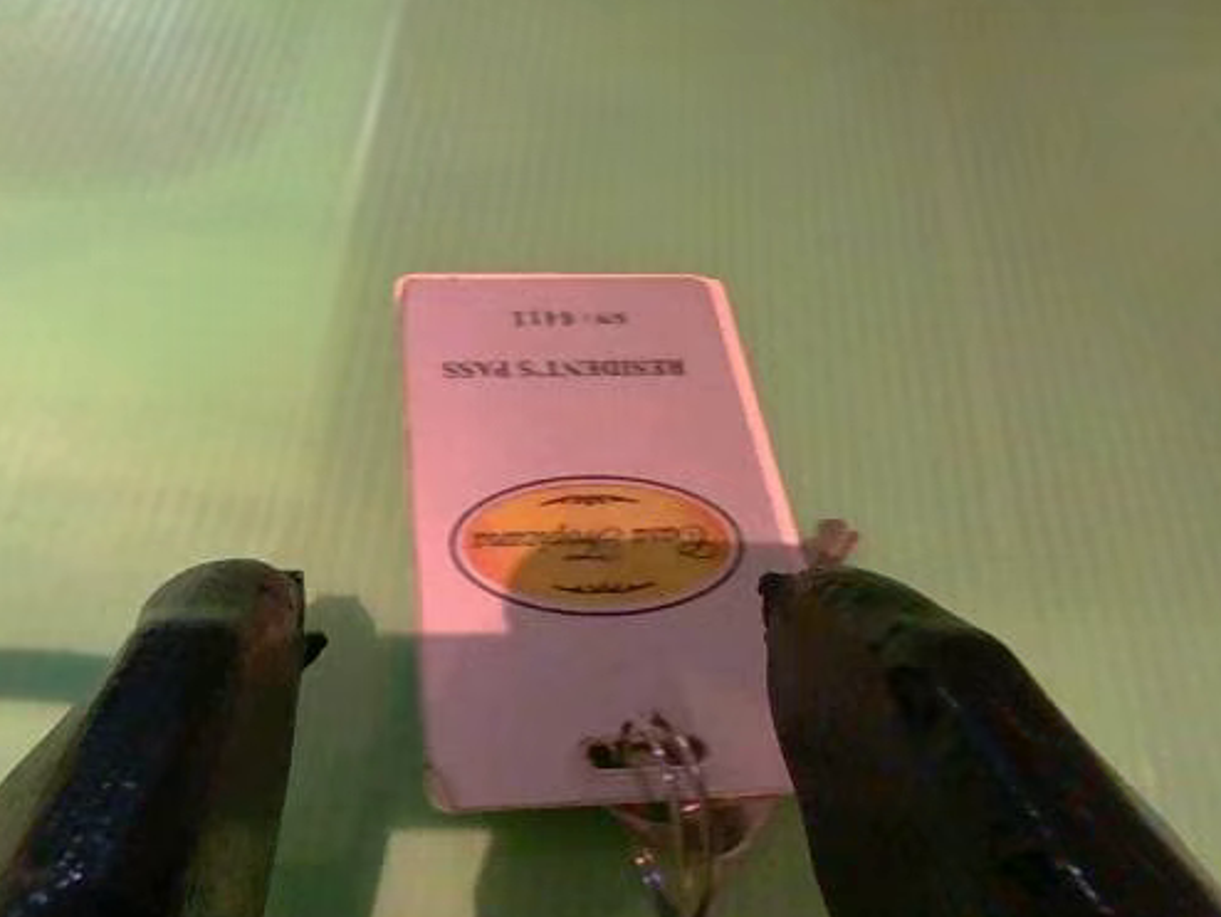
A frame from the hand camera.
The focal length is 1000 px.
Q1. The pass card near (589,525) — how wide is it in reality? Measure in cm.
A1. 4.8 centimeters

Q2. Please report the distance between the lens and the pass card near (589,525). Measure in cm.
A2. 12.3 centimeters

